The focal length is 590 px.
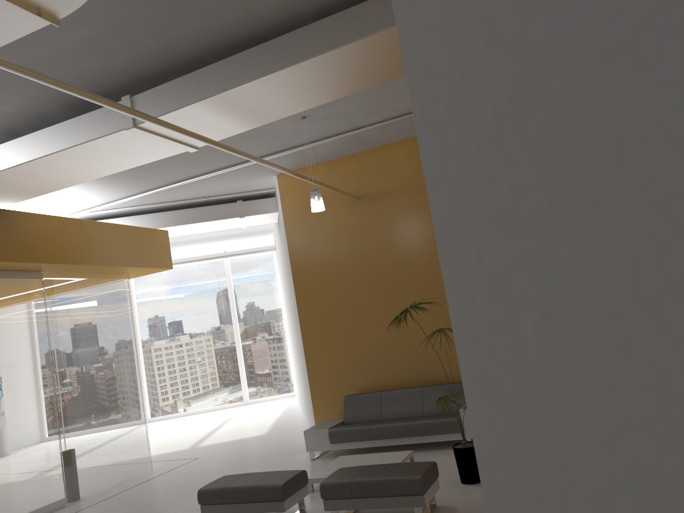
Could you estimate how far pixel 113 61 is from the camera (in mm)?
5379

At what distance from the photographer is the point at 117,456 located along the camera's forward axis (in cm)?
912

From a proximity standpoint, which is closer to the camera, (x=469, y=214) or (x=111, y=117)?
(x=469, y=214)

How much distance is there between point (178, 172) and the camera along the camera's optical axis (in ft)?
29.6

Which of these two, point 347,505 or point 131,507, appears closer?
point 347,505

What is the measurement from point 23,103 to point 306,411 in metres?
8.03

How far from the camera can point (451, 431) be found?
767 cm

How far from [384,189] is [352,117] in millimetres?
1737

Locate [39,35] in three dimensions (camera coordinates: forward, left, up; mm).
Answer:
(4767, 2433, 1782)

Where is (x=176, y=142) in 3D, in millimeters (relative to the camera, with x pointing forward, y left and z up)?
(6249, 1744, 1201)

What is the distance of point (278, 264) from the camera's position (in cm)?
1497

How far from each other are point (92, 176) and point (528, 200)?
6739 millimetres

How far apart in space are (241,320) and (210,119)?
483 inches

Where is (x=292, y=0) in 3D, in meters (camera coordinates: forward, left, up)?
(4.87, 0.41, 2.11)

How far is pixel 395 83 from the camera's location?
6948 mm

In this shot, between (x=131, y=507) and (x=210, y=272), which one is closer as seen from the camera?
(x=131, y=507)

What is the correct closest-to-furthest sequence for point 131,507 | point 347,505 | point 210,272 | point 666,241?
1. point 666,241
2. point 347,505
3. point 131,507
4. point 210,272

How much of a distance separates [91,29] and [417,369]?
6.33m

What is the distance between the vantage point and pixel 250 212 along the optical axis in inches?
437

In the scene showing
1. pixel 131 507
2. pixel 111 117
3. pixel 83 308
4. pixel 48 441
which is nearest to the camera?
pixel 111 117

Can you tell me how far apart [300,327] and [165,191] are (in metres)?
3.21

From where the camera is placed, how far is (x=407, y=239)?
913 centimetres

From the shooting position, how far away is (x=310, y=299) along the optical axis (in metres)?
9.72
